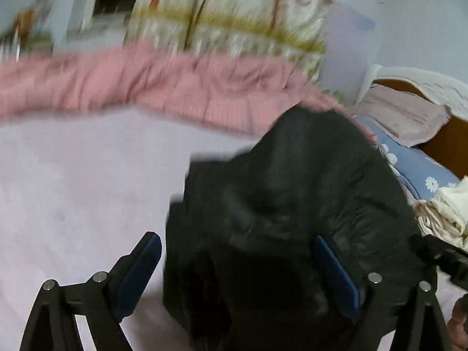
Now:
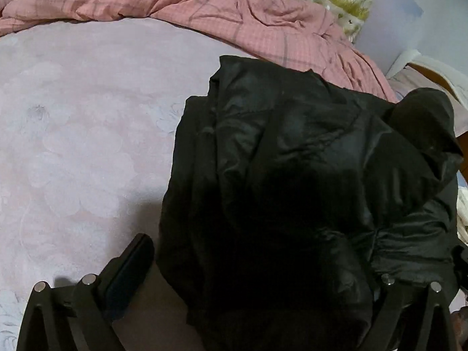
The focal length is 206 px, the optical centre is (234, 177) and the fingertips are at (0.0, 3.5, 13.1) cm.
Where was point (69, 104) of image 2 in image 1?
[83, 209]
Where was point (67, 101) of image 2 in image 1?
[80, 206]
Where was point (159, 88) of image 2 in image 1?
[150, 188]
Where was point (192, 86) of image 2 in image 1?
[175, 181]
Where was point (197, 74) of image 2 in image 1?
[177, 167]
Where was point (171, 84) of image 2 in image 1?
[158, 182]
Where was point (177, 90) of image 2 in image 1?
[163, 188]
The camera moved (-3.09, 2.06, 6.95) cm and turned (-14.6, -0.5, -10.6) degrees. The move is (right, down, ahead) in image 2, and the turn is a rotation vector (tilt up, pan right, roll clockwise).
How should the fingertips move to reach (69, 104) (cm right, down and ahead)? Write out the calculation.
Match in image 1: (83, 209)
Lens distortion: too large to triangulate
Estimated depth ~ 14.0 cm
Right of the camera ~ -15.8 cm
Down from the camera ~ -7.0 cm
Offset = (right, down, depth) - fingertips = (-15.8, -7.0, 14.0) - (0.0, 3.5, 13.1) = (-15.8, -10.5, 0.9) cm
Would the fingertips close on that exact spot? no
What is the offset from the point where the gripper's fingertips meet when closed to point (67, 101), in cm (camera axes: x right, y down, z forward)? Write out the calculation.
Match in image 1: (80, 206)
Lens distortion: too large to triangulate
Estimated depth ~ 14.0 cm
Right of the camera ~ -16.4 cm
Down from the camera ~ -7.4 cm
Offset = (right, down, depth) - fingertips = (-16.4, -7.4, 14.0) - (0.0, 3.5, 13.1) = (-16.4, -10.9, 0.9) cm
Would the fingertips close on that exact spot? no
